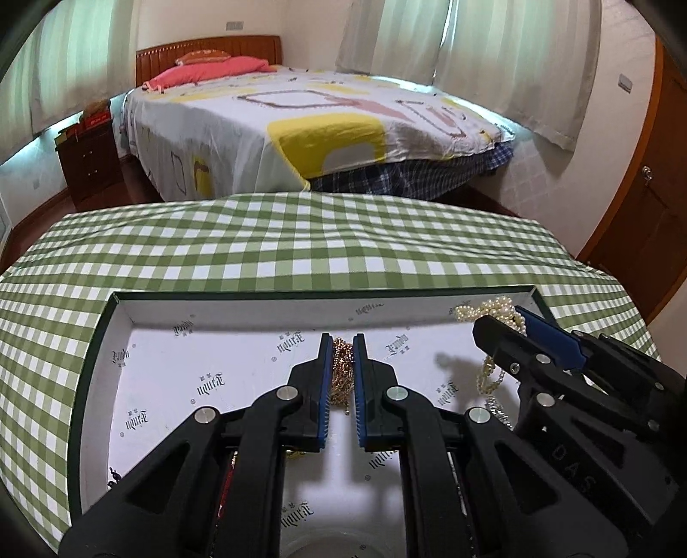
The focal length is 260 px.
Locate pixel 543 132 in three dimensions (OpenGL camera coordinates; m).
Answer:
(1.063, 0.767, -0.935)

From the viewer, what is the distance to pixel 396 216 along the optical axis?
33.1 centimetres

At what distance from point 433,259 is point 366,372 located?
0.168 m

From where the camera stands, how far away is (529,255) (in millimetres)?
320

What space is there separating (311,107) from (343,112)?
0.063 meters

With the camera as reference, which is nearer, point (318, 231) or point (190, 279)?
point (190, 279)

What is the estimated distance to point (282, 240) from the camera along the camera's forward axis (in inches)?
9.30

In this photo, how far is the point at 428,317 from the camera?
0.188 m

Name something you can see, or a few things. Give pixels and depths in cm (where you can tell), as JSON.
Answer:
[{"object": "shallow white-lined box", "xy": [215, 313], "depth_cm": 15.5}, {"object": "bed", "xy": [301, 120], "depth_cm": 32.1}, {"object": "gold chain", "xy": [340, 378]}, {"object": "pearls", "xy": [490, 311], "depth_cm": 13.2}]

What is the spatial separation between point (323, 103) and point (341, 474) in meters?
0.565

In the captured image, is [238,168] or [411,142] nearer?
[238,168]

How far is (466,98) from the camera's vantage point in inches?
44.11

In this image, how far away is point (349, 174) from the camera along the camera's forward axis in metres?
0.405

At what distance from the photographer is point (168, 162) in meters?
0.580

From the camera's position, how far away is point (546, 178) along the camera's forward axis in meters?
1.099

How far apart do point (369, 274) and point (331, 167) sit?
23.4 cm

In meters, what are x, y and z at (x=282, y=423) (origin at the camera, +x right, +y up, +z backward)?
(-0.018, -0.043, -0.069)
